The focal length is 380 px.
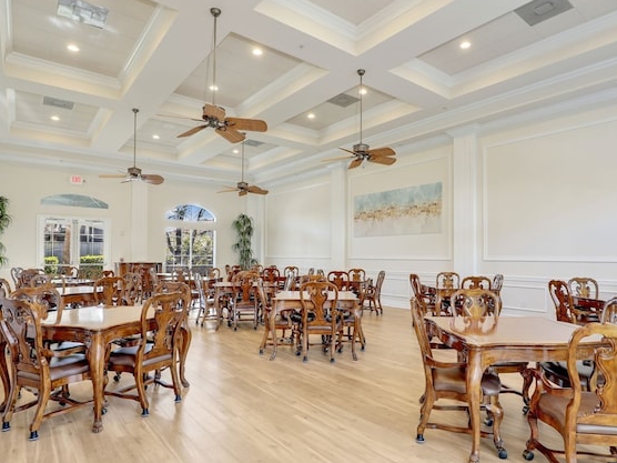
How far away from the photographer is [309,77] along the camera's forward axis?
6.56 m

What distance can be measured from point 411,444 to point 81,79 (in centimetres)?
760

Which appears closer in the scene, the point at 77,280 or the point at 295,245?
the point at 77,280

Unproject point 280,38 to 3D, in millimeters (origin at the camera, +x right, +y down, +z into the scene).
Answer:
(-377, -2592, 5109)

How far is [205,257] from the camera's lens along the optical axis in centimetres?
1365

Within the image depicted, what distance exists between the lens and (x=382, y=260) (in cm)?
970

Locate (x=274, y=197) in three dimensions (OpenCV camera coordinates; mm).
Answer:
(-1226, -1261, 13952)

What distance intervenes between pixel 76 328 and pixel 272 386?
1.90 m

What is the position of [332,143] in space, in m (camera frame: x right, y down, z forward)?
(0.62, -2.25, 9.76)

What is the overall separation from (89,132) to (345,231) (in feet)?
23.9

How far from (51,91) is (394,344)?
23.8ft

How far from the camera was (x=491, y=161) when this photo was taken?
7604 mm

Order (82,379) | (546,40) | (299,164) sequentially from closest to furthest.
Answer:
(82,379) → (546,40) → (299,164)

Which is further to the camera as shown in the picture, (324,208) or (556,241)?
(324,208)

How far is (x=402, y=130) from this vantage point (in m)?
8.64

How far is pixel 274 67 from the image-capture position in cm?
657

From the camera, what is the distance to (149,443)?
275 cm

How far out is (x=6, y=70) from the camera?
6100mm

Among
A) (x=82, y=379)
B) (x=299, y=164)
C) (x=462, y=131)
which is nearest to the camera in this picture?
(x=82, y=379)

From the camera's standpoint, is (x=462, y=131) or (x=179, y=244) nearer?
(x=462, y=131)

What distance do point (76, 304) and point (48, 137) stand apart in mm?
5806

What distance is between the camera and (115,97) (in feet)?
23.4

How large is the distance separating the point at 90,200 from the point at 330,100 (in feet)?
26.1
